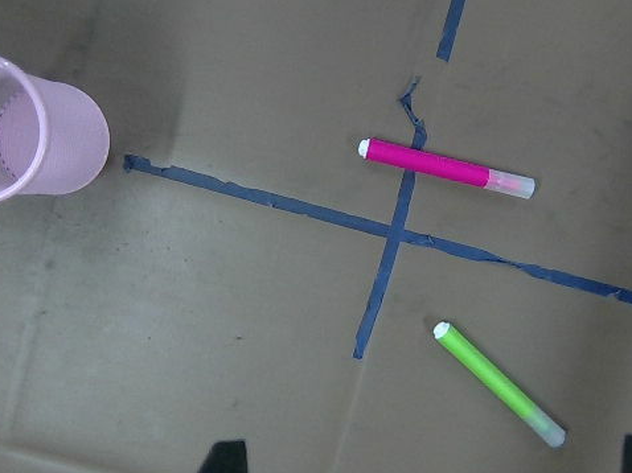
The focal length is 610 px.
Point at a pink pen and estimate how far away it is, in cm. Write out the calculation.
Location: (376, 151)
Edge pixels: (358, 146), (534, 189)
Apparent size = √((534 − 358)² + (189 − 146)²) = 181 px
Real size ≈ 13.6 cm
Distance from the camera = focal length × real size / apparent size = 610 × 13.6 / 181 = 45.8 cm
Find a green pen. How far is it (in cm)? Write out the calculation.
Location: (446, 333)
Edge pixels: (436, 325), (562, 443)
Apparent size = √((562 − 436)² + (443 − 325)²) = 173 px
Real size ≈ 13.6 cm
Distance from the camera = focal length × real size / apparent size = 610 × 13.6 / 173 = 48.0 cm
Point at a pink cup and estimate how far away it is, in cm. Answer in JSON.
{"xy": [23, 115], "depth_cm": 44.5}
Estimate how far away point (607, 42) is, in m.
0.462
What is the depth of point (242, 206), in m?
0.461
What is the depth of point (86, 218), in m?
0.457
